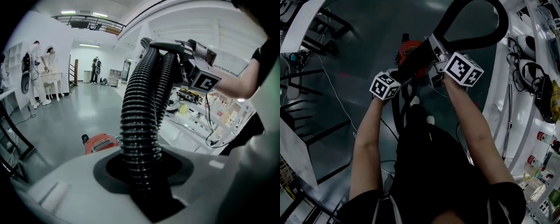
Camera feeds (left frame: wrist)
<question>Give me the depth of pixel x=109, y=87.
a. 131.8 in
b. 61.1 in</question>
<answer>a</answer>
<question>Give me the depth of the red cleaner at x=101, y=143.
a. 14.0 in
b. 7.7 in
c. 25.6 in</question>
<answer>a</answer>
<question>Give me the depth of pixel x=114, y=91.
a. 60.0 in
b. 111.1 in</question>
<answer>b</answer>
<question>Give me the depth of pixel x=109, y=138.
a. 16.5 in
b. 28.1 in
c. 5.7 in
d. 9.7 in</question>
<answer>a</answer>
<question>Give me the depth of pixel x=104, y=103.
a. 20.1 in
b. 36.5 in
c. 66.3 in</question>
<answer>c</answer>
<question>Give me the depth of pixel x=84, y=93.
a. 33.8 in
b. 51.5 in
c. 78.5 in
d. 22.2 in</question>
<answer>c</answer>
